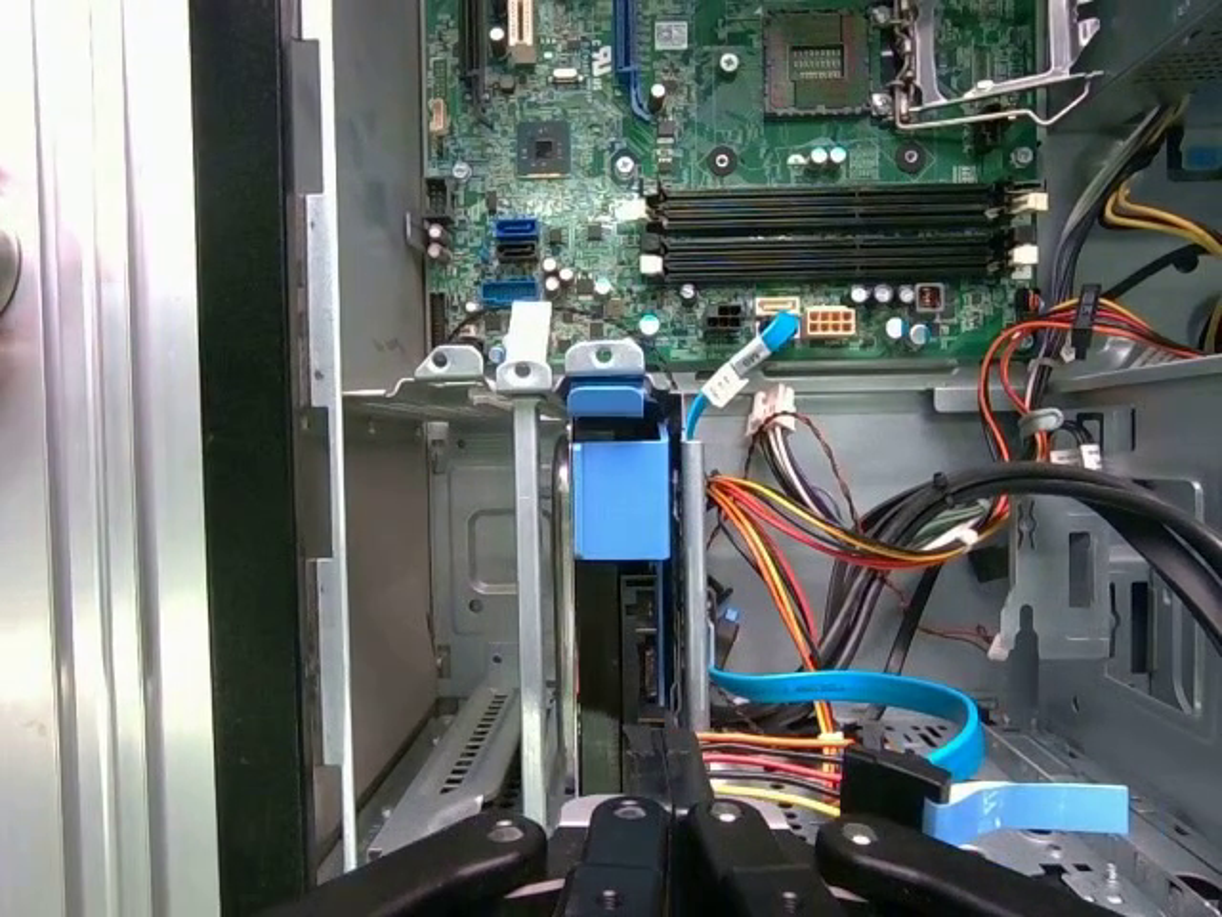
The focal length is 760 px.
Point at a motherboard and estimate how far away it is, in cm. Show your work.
Pixel: (676, 170)
Edge pixels: (426, 184), (1032, 184)
Apparent size = 1032 − 426 = 606 px
True size ≈ 23.7 cm
Depth = focal length × true size ÷ apparent size = 760 × 23.7 ÷ 606 = 29.7 cm
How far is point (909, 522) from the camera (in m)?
0.265
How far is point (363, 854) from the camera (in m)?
0.184
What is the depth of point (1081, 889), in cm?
19.7
